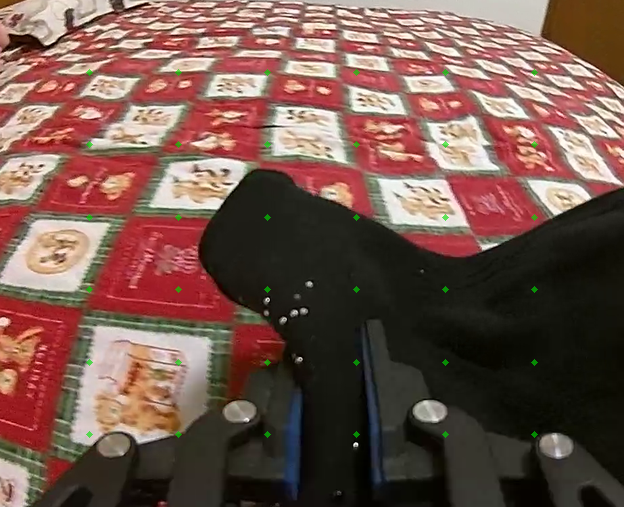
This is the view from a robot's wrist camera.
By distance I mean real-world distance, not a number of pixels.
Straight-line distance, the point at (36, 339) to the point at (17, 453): eight centimetres.
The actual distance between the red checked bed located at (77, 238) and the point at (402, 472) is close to twenty-nine centimetres.
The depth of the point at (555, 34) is two hundred three centimetres.
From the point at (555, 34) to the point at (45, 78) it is two hundred seventy-two centimetres.
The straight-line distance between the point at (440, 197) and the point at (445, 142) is thirteen centimetres.
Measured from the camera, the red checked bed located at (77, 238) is twenty-eight centimetres away.
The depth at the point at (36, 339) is twenty-one centimetres.
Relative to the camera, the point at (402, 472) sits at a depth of seven centimetres.
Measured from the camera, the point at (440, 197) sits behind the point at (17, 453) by twenty-one centimetres.
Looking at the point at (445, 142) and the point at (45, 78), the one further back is the point at (45, 78).
